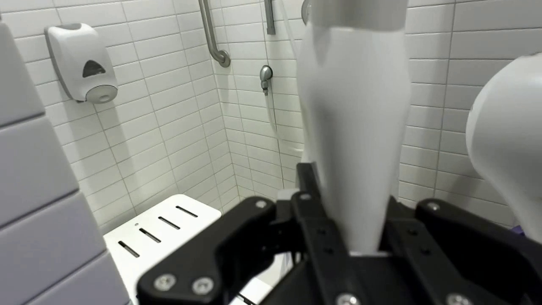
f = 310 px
(1) What distance is the point at (62, 248) from the camera at (metres)?
Solution: approximately 0.28 metres
(2) How far does the point at (90, 20) lie from the point of view of this shot (metres)?
Solution: approximately 1.07 metres
(3) What's the distance to the point at (111, 128) from the camera position (metres)?
Solution: approximately 1.22 metres
(4) Give the depth of the point at (112, 127) relative to the camera. Use metres.
Solution: approximately 1.22 metres
(5) Check whether the distance from the camera to the point at (159, 117) is below 1 metre. (yes/no)
Solution: no
